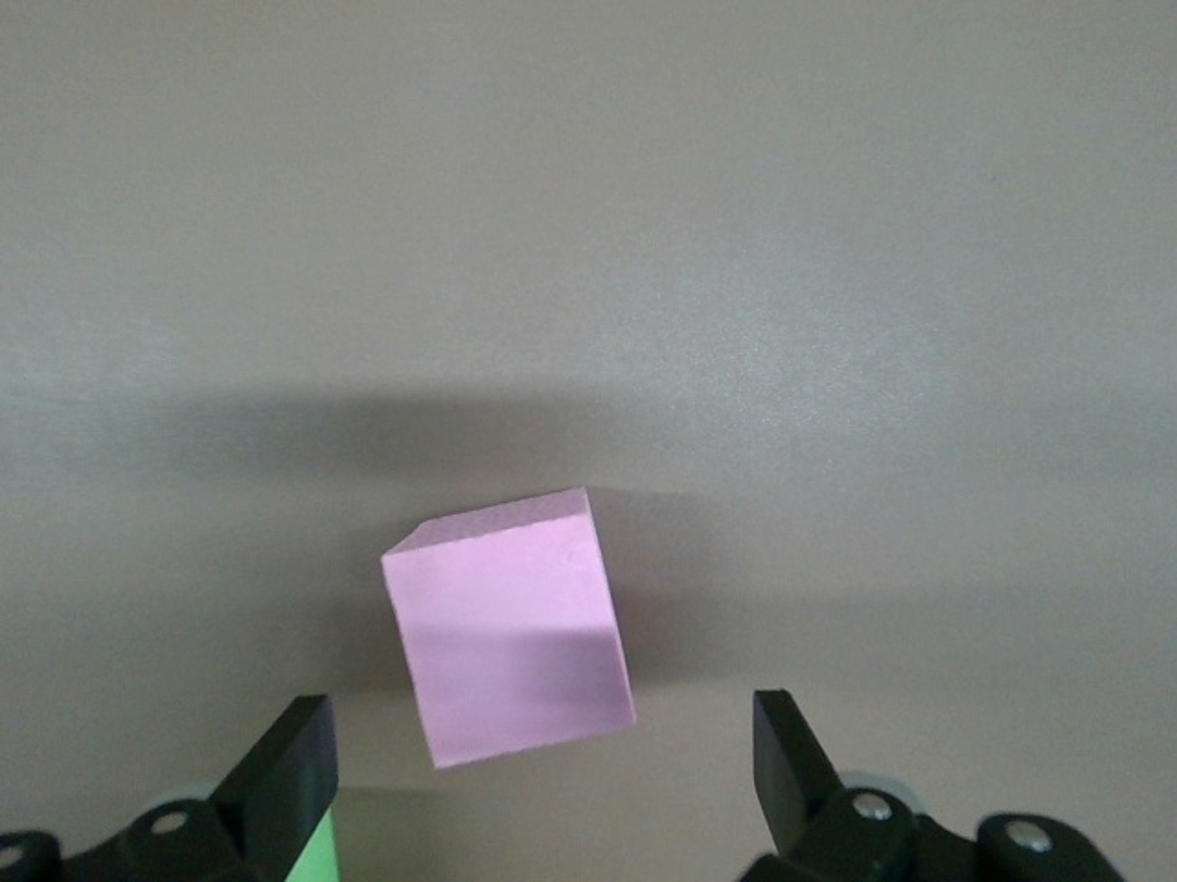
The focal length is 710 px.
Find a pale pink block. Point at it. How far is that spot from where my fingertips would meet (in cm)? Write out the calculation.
Where the fingertips would meet: at (546, 702), depth ≈ 16.4 cm
Pale pink block: at (497, 588), depth ≈ 20.0 cm
Ahead = object depth - fingertip depth = 20.0 - 16.4 = 3.6 cm
Right of the fingertips ≈ -1.6 cm
Down from the fingertips ≈ -1.9 cm
Straight-line distance = sqrt(ahead^2 + right^2 + down^2) = sqrt(3.6^2 + (-1.6)^2 + (-1.9)^2) = 4.4 cm
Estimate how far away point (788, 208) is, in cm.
25.0
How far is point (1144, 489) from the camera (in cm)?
25.7
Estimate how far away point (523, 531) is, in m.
0.199
